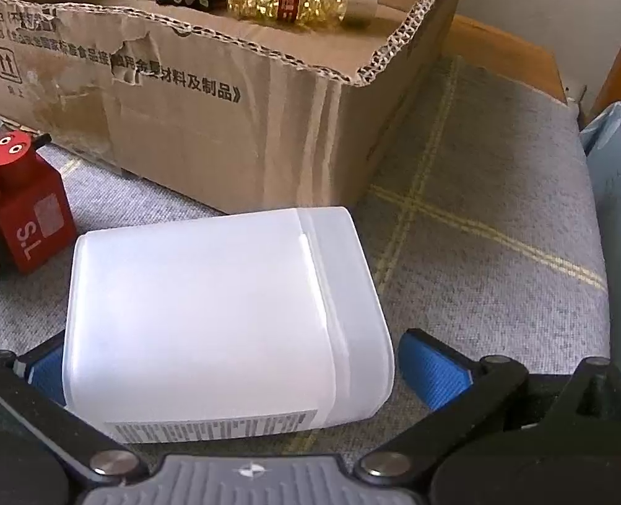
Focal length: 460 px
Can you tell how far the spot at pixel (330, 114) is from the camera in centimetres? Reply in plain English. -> It's 12.4cm away.
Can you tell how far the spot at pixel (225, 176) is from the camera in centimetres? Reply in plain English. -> It's 15.9cm away.
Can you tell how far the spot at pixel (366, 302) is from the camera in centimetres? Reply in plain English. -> It's 11.3cm away.
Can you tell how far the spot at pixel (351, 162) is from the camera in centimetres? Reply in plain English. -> It's 14.3cm away.
